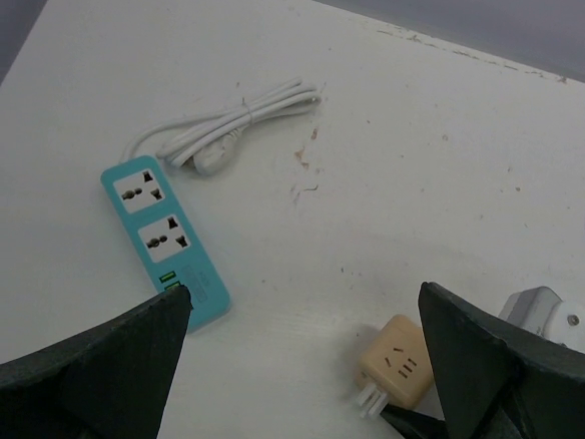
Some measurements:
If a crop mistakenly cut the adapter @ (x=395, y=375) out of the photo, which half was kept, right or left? Left.
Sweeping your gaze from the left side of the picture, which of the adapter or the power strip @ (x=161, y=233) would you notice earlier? The power strip.
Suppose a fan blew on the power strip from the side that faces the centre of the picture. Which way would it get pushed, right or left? Left.
